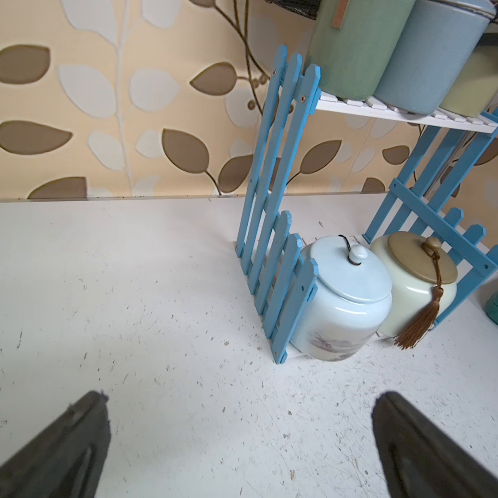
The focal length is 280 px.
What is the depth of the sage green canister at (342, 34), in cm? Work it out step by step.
Real size ~ 7.3 cm
Opposite edges: (316, 24), (391, 54)
Apparent size = sqrt((391 - 316)**2 + (54 - 24)**2) = 81 px
Depth = focal length * real size / apparent size = 280 * 7.3 / 81 = 25.2 cm
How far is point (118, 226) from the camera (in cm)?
48.2
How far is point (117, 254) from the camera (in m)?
0.439
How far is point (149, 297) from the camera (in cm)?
39.5
